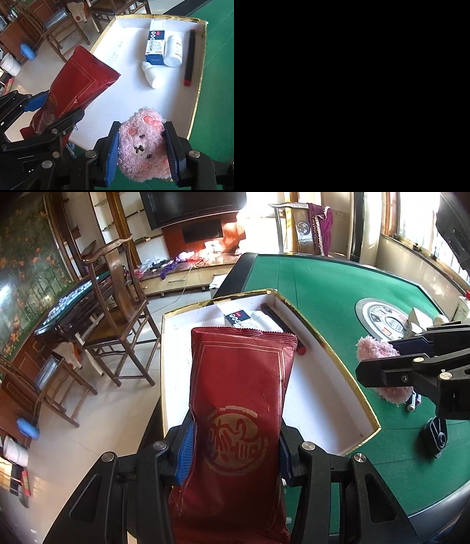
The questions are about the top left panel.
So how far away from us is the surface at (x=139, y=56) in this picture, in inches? About 12.5 inches.
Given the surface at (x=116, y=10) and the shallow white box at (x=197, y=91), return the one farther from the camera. It would be the surface at (x=116, y=10).
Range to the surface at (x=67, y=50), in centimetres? Close to 189.1 centimetres.
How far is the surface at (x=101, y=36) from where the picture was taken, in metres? Looks like 0.338 metres.
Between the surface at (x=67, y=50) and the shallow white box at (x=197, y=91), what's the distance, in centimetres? Somewhere around 195.1 centimetres.
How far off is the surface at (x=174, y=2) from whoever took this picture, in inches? Its depth is about 63.8 inches.
